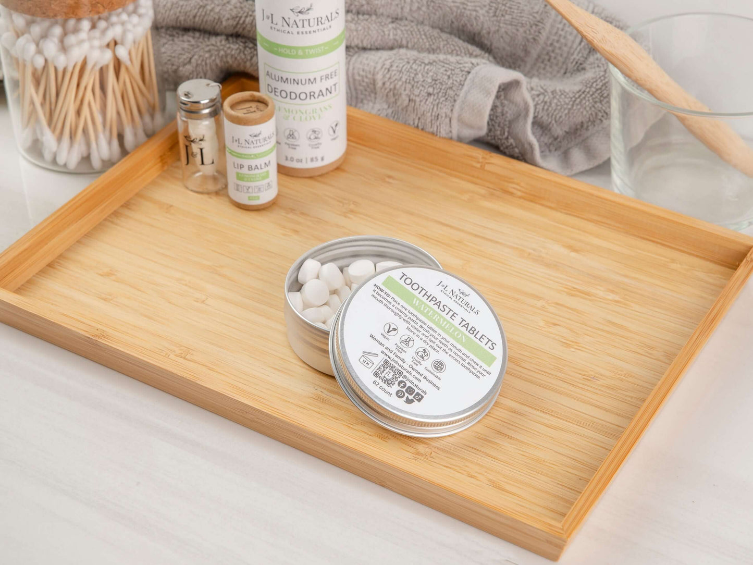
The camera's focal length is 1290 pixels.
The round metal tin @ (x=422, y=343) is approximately 8.0 centimeters in width.
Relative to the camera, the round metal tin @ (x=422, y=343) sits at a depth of 58.1 centimeters.
